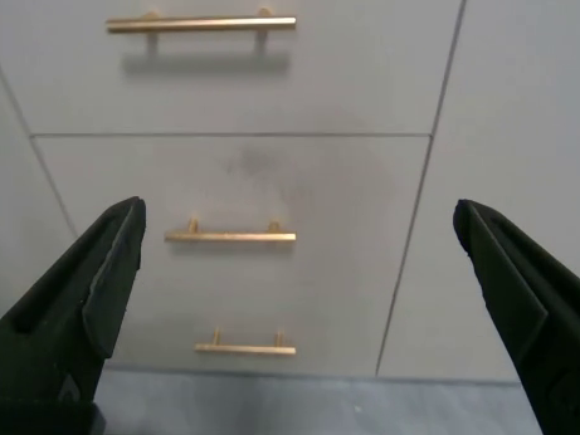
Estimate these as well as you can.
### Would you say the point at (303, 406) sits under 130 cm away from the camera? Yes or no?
yes

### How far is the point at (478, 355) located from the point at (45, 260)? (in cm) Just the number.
73.6

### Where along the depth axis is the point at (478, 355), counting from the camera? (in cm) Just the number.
75.1

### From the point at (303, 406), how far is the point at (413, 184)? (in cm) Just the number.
48.4

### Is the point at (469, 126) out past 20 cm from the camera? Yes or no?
yes

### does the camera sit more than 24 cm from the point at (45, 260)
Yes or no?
yes

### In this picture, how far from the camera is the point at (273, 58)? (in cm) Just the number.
38.4

